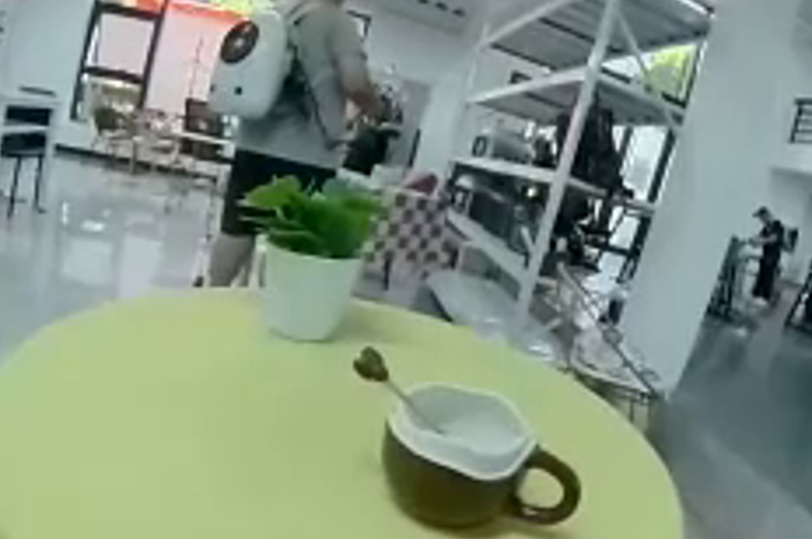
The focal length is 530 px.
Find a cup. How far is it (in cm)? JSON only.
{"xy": [453, 470], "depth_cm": 28.9}
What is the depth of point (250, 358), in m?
0.463
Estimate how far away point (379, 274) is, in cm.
354.9
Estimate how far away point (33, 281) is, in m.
1.903
